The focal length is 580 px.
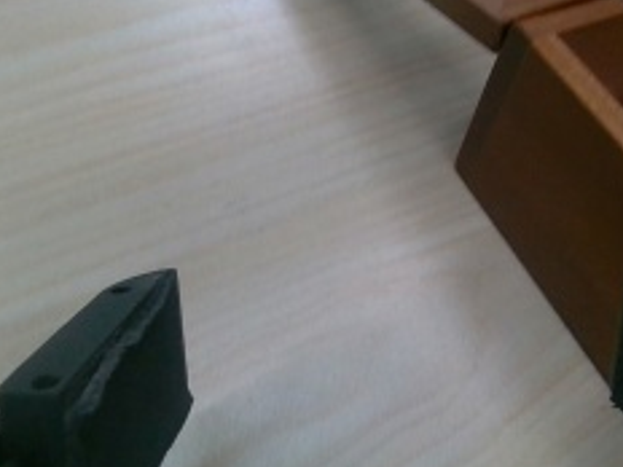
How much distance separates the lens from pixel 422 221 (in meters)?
0.161

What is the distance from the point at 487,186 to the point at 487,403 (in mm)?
59

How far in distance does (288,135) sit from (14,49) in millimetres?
89

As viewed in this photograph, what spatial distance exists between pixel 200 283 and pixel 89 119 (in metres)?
0.063

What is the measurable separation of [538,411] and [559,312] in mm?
28

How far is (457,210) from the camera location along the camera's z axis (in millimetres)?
163

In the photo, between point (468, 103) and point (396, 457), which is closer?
point (396, 457)

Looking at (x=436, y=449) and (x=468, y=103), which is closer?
(x=436, y=449)

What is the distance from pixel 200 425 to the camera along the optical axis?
12.9 cm

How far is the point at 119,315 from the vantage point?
2.98 inches

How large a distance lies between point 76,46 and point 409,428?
150mm

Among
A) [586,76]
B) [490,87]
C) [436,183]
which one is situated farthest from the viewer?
[436,183]

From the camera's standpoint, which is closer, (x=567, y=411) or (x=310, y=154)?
(x=567, y=411)

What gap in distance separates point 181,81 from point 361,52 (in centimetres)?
5.9

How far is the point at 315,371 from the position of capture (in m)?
0.137

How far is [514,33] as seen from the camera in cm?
13.3

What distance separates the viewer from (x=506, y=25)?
0.135 metres

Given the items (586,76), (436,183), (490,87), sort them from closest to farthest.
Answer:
(586,76) < (490,87) < (436,183)

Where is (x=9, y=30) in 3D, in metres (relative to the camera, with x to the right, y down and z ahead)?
(-0.094, -0.063, 0.188)

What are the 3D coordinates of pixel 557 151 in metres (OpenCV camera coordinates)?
(0.057, -0.019, 0.132)

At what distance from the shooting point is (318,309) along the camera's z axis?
14.5cm

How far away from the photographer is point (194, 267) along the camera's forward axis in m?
0.149

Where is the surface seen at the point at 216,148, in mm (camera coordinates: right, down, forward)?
(-27, -24, 169)
